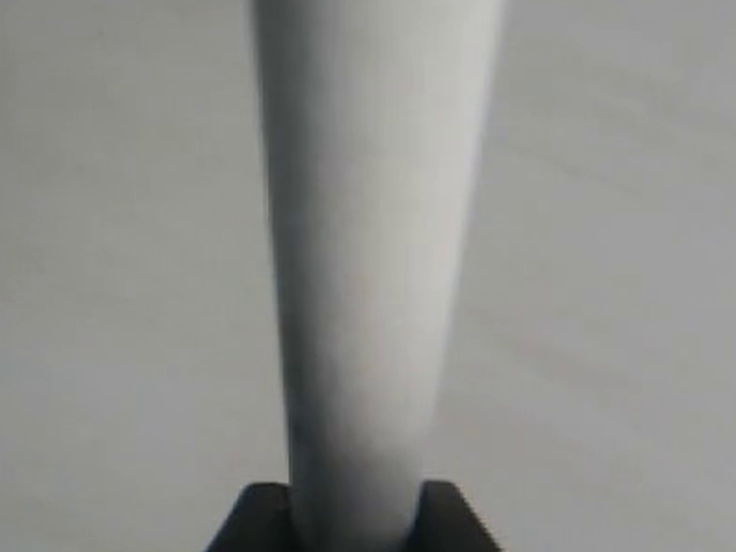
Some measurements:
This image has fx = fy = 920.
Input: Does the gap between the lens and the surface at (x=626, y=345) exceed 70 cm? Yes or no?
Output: No
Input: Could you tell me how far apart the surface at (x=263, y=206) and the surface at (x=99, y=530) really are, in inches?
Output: 5.0 in
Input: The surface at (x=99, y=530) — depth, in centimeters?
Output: 31.7 cm
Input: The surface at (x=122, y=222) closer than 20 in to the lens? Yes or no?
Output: Yes
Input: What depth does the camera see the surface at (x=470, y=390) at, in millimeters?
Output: 301 mm
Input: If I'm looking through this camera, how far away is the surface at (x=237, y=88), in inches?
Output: 11.8 in
